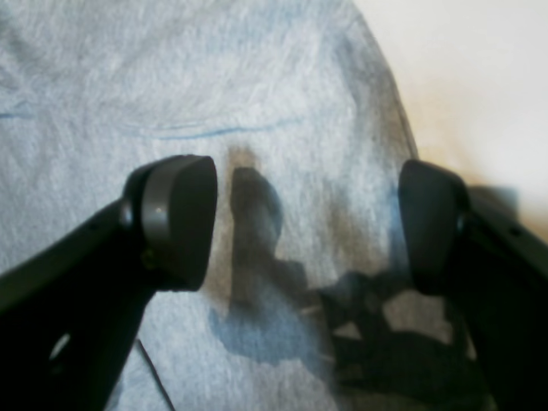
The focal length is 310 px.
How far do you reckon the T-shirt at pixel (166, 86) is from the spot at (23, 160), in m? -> ~0.125 meters
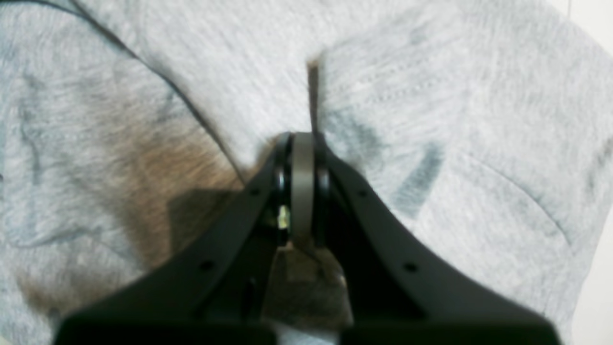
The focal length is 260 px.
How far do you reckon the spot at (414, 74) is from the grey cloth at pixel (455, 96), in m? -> ~0.020 meters
